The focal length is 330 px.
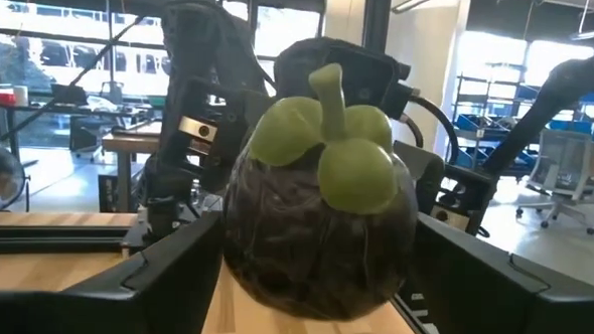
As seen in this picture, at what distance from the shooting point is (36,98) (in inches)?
136.19

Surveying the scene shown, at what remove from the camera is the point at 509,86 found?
4241 millimetres

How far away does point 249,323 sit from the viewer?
1.363 ft

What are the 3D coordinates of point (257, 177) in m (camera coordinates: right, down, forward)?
(-0.011, 0.003, 0.091)

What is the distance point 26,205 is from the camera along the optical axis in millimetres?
2523

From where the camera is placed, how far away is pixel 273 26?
155.17 inches

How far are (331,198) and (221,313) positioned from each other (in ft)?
1.347

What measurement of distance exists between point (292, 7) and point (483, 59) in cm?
254.3

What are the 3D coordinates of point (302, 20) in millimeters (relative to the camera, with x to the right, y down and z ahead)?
(65, -1800, 4013)

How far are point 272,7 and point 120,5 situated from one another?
1.730 m

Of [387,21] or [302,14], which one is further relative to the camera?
[302,14]

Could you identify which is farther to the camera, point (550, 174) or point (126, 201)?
point (550, 174)

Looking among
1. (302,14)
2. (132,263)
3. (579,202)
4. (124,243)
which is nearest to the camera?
(132,263)

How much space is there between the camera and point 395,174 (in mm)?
84

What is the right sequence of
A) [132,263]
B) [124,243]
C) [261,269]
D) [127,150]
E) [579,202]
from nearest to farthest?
[132,263], [261,269], [124,243], [127,150], [579,202]

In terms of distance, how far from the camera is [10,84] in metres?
3.401

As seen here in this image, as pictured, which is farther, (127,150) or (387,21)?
(127,150)

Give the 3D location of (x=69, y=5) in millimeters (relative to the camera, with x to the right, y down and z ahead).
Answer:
(-2507, -1784, 3522)

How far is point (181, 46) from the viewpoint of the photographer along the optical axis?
39.5 cm

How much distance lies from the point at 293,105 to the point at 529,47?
543.2cm

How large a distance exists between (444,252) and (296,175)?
1.68 inches

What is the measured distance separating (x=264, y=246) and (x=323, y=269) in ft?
0.055

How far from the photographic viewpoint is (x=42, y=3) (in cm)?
345.5
